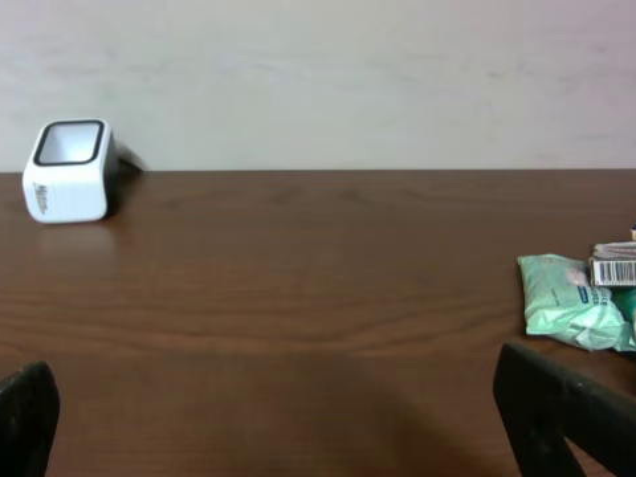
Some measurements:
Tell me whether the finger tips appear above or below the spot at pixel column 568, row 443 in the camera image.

Above.

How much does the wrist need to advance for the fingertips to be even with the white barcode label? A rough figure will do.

22 cm.

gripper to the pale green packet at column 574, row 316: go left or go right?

Right.

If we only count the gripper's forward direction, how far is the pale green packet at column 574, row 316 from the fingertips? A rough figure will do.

19 cm.

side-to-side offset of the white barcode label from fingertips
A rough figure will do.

27 cm to the right.

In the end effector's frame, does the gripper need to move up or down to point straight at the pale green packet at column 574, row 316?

Down.

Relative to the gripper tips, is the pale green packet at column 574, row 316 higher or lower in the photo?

Higher.

